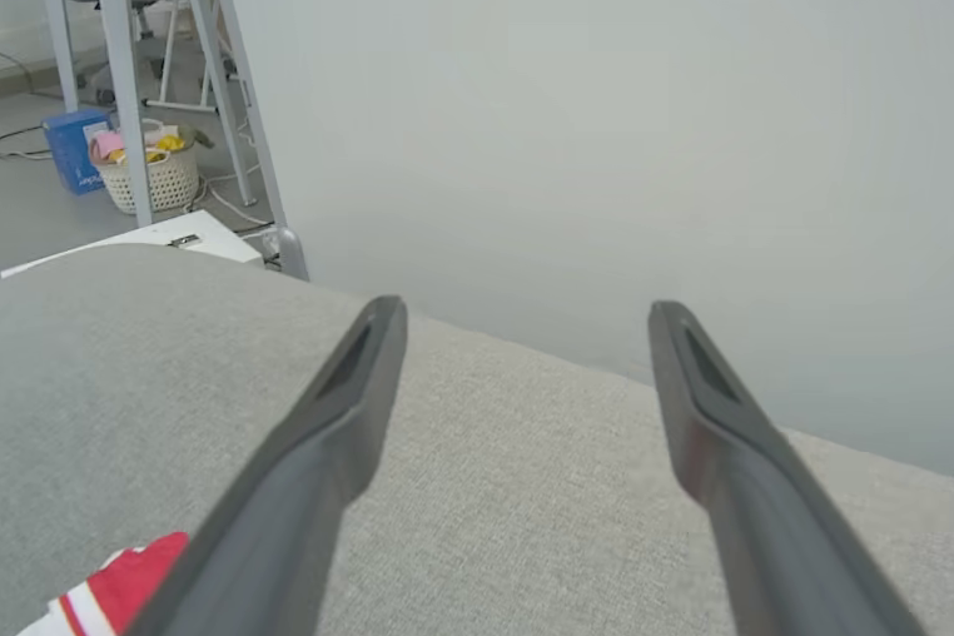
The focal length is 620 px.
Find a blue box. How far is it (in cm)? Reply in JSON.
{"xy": [65, 128], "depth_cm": 168.4}
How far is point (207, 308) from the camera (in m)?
0.51
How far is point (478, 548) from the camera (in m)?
0.30
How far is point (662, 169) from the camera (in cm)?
54.6
